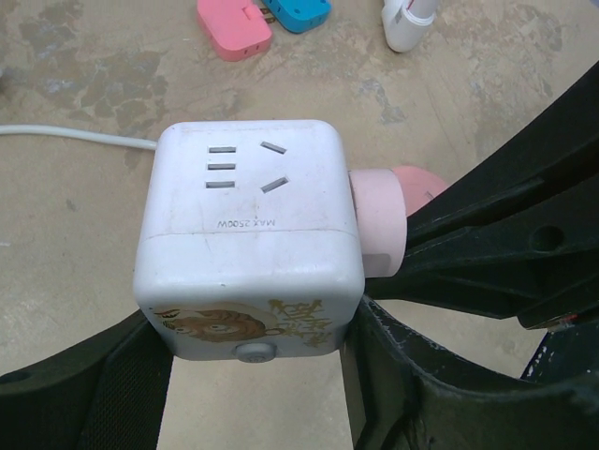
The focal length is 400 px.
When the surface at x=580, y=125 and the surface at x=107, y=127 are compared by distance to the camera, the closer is the surface at x=580, y=125.
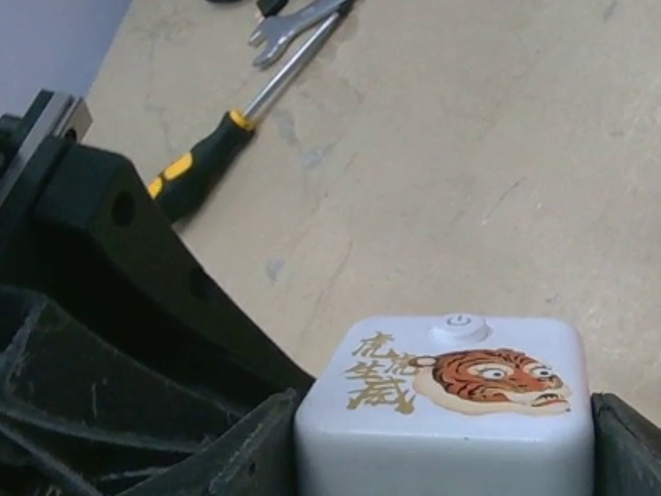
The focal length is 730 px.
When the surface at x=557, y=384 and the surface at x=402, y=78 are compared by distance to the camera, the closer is the surface at x=557, y=384.
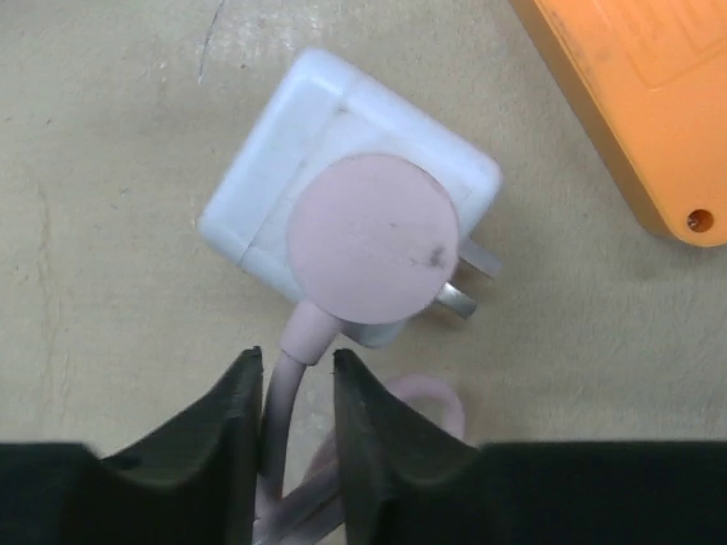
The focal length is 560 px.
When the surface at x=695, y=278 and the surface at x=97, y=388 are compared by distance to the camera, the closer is the surface at x=695, y=278.
